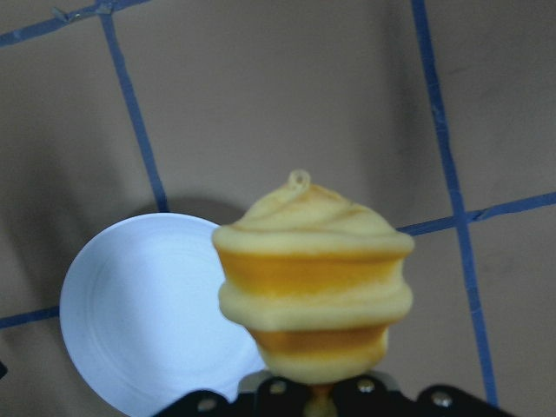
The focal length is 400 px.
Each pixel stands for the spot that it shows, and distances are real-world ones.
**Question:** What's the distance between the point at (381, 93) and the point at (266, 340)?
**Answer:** 0.257 m

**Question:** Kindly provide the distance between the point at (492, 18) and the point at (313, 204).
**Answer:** 0.278 m

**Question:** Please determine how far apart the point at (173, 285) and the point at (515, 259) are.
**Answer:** 0.301 m

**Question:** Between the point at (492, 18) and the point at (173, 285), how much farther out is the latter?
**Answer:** 0.059 m

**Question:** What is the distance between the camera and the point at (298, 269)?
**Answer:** 0.117 m

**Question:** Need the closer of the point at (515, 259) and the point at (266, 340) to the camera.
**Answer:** The point at (266, 340)

